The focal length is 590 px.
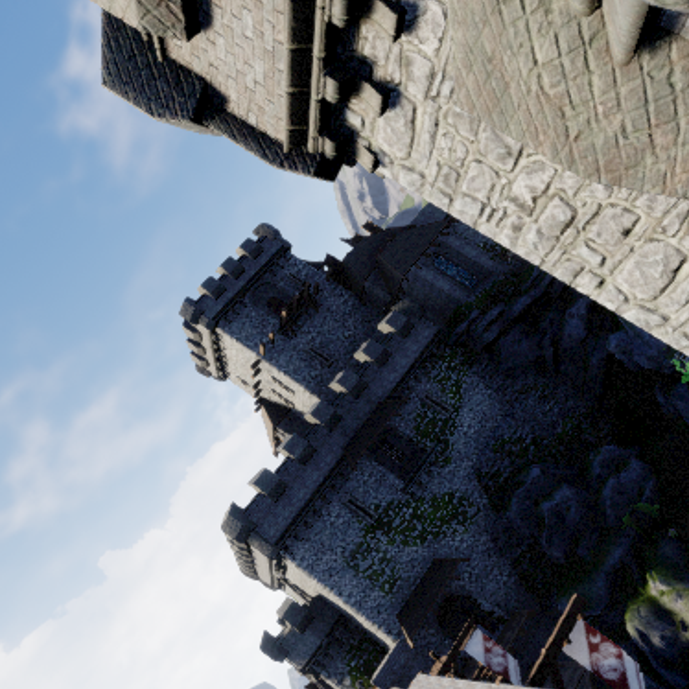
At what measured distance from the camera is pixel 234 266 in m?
50.7

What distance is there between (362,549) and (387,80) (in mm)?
32392

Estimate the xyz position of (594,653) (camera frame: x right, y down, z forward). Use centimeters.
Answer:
(705, 882, 1620)

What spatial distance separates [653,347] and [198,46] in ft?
109

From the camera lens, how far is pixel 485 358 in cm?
4336

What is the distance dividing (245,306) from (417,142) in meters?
42.9

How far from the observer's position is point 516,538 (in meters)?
36.4

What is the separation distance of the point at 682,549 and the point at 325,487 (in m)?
19.9

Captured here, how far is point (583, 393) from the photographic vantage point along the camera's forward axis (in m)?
41.6

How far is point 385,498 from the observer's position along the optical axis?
37589mm

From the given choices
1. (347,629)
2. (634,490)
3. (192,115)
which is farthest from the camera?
(347,629)

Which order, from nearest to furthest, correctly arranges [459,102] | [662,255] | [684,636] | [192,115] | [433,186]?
[459,102] → [662,255] → [433,186] → [192,115] → [684,636]

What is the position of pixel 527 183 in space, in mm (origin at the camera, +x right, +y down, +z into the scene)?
(2183, -1880, 7583)

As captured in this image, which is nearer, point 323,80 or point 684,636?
point 323,80

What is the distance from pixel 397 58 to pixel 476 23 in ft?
11.1

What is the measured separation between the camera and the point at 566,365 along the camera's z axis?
4230cm

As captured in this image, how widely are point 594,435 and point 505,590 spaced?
39.6ft

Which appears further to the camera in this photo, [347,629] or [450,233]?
[450,233]

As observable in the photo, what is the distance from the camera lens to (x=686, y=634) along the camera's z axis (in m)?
27.5

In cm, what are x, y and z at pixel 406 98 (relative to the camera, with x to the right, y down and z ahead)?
(73, -297, 779)

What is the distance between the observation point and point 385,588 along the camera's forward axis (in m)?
34.8

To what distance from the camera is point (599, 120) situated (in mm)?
4267

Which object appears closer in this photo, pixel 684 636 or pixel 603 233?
pixel 603 233
